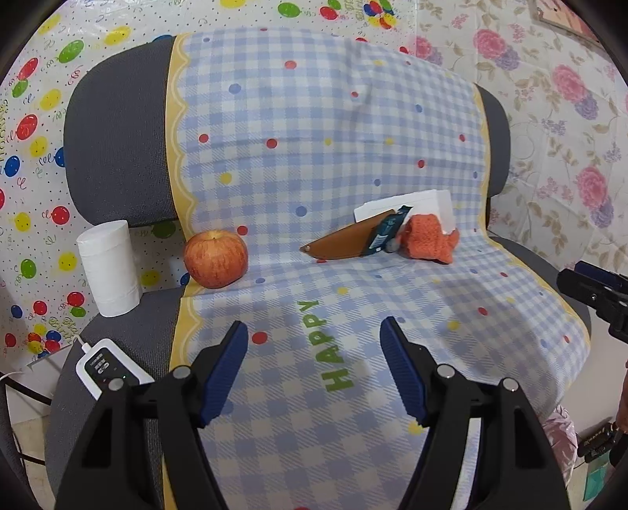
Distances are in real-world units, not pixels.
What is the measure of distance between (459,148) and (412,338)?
372 mm

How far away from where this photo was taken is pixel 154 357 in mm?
191

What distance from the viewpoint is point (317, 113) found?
26.0cm

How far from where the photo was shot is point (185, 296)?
270mm

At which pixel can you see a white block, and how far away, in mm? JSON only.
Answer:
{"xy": [412, 202], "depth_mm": 351}

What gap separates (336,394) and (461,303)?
0.618 feet

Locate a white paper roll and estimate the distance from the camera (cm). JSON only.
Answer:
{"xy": [110, 269], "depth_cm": 20.5}

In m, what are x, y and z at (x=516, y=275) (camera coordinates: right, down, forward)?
(0.364, 0.019, 0.319)

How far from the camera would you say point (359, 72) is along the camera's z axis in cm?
26.3

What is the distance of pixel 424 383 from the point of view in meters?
0.068

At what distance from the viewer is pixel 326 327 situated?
0.230m

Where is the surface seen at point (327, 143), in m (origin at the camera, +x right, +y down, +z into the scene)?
(0.018, -0.155, 0.283)

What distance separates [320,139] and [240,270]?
19.4 cm

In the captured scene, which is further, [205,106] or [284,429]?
[205,106]

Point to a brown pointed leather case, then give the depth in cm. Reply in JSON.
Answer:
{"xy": [340, 245], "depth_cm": 34.8}

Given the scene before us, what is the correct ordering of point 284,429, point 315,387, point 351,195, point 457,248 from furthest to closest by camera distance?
point 457,248, point 351,195, point 315,387, point 284,429

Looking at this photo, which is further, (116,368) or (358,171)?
(358,171)

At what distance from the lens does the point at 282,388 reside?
17.9 cm

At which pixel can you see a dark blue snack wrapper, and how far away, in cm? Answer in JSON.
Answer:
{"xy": [387, 232], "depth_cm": 31.8}

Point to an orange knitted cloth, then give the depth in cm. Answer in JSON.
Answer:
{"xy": [430, 239], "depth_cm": 31.7}

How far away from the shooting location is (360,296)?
26.1cm

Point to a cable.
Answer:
(80, 341)

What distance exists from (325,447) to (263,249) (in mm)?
267
